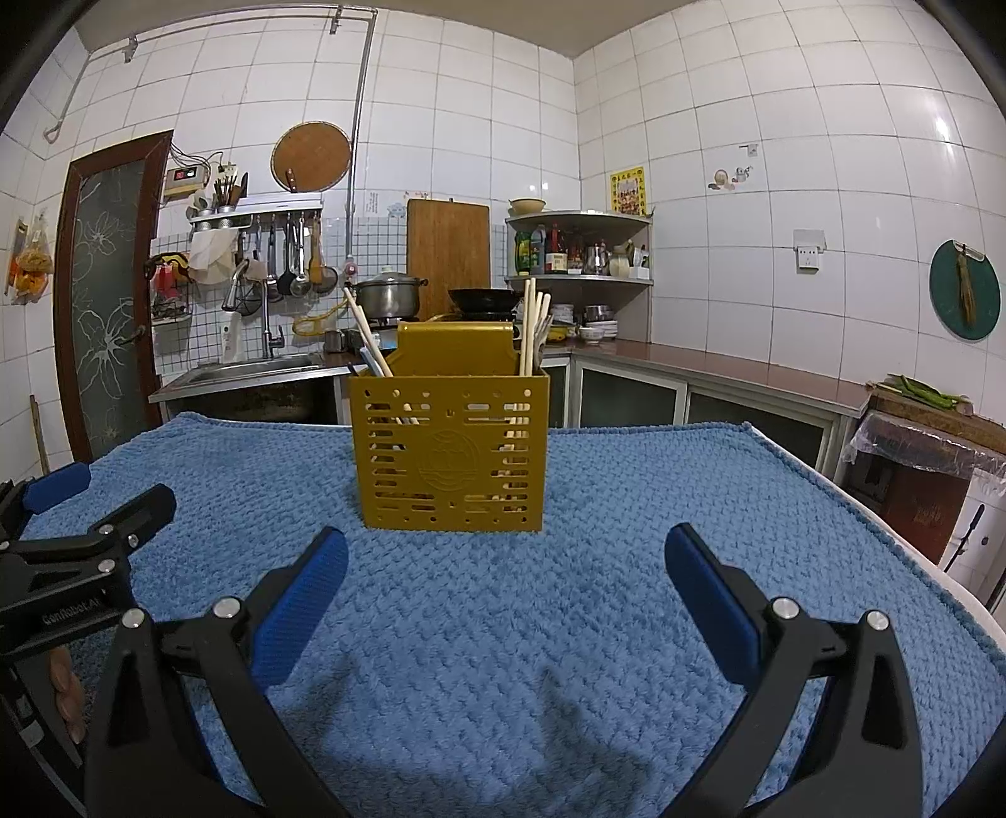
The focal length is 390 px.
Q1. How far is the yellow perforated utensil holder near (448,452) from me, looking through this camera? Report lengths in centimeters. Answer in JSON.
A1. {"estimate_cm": 29.3}

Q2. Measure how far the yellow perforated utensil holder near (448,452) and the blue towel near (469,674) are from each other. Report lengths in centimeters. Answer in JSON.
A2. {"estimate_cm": 16.5}

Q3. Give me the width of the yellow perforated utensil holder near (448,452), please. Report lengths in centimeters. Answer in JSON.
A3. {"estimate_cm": 15.0}

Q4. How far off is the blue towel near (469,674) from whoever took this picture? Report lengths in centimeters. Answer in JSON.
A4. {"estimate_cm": 17.3}

